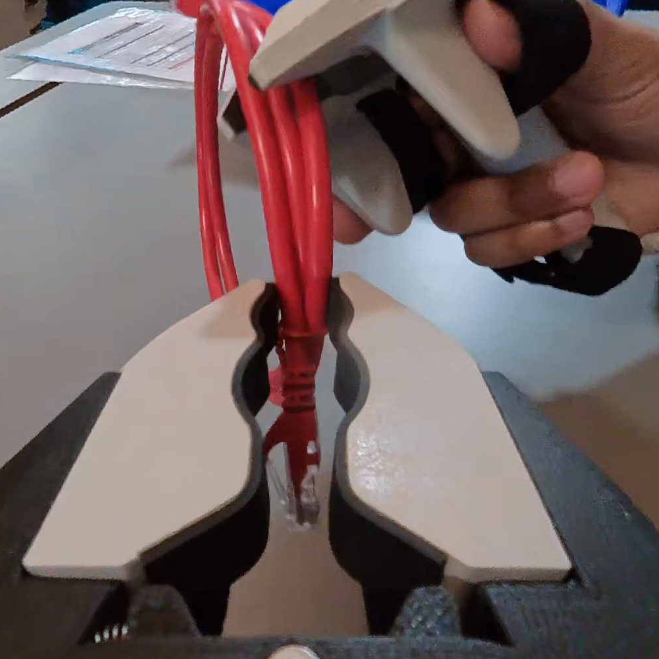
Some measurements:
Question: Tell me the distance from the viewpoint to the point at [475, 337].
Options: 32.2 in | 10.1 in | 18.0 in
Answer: 10.1 in

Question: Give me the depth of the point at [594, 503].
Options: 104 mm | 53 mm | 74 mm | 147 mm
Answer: 74 mm

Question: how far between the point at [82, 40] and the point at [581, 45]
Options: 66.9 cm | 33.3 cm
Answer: 66.9 cm

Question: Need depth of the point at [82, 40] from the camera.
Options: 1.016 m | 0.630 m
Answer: 0.630 m

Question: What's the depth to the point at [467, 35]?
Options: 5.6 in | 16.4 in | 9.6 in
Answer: 5.6 in

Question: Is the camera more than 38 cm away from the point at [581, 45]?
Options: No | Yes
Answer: No

